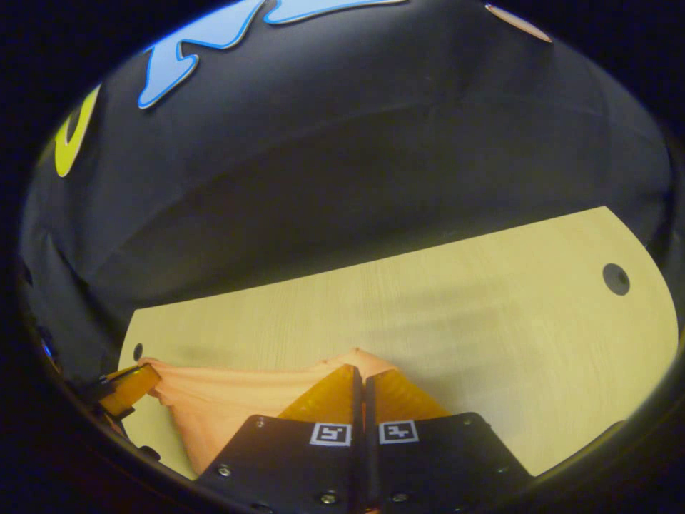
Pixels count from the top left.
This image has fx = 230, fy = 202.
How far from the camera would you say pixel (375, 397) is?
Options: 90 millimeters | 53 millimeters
90 millimeters

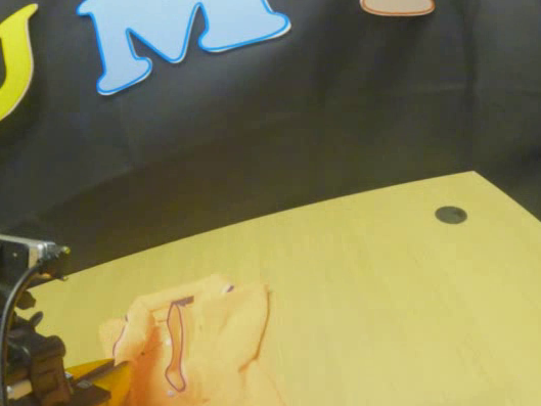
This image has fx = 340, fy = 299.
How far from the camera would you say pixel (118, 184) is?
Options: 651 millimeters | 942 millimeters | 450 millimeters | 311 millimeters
651 millimeters

